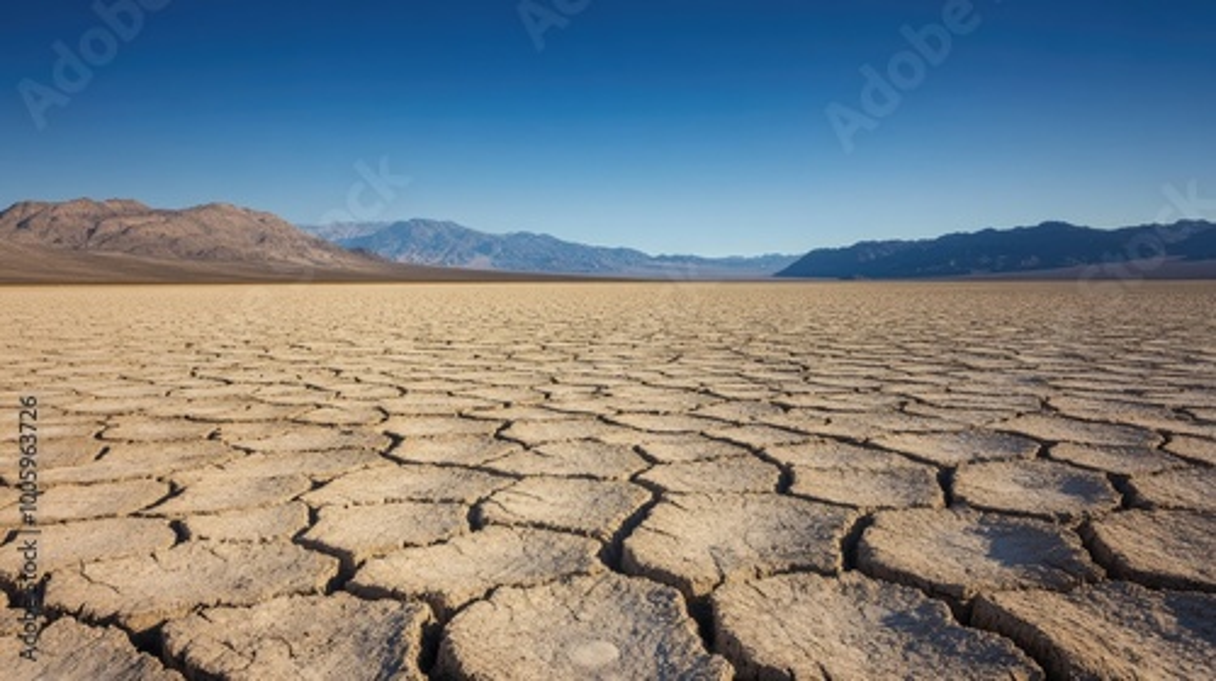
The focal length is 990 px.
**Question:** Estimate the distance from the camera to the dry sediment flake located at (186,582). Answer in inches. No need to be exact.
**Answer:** around 36 inches

